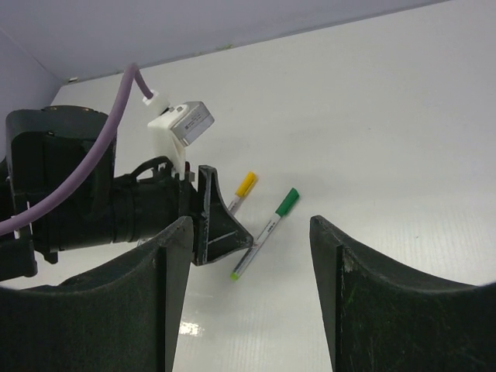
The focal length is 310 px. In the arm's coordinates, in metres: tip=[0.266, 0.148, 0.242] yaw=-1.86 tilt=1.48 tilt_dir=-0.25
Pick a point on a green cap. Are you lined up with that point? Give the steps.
Green cap: at (291, 197)
Going straight down, the gripper lands at: (325, 311)
Error right in the image ≈ -0.024 m
Error up in the image ≈ 0.142 m
Image right, in the arm's axes = (cos(yaw), sin(yaw)) = (cos(-1.86), sin(-1.86)) = (-0.285, -0.958)
Image up, in the arm's axes = (-sin(yaw), cos(yaw)) = (0.958, -0.285)
Move = error right × image right + error up × image up = -0.024 × (-0.285, -0.958) + 0.142 × (0.958, -0.285) = (0.143, -0.017) m
Goal = tip + move = (0.266, 0.148) + (0.143, -0.017) = (0.409, 0.131) m
Length of the move = √(0.143² + (-0.017)²) = 0.144 m
Lined up (within 0.02 m)? 0.144 ≥ 0.02, so no
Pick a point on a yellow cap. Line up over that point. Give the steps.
Yellow cap: at (246, 185)
Going straight down, the gripper lands at: (325, 311)
Error right in the image ≈ -0.088 m
Error up in the image ≈ 0.174 m
Image right, in the arm's axes = (cos(yaw), sin(yaw)) = (cos(-1.86), sin(-1.86)) = (-0.285, -0.958)
Image up, in the arm's axes = (-sin(yaw), cos(yaw)) = (0.958, -0.285)
Move = error right × image right + error up × image up = -0.088 × (-0.285, -0.958) + 0.174 × (0.958, -0.285) = (0.192, 0.035) m
Goal = tip + move = (0.266, 0.148) + (0.192, 0.035) = (0.458, 0.183) m
Length of the move = √(0.192² + 0.035²) = 0.195 m
Already lined up (within 0.02 m)? 0.195 ≥ 0.02, so no
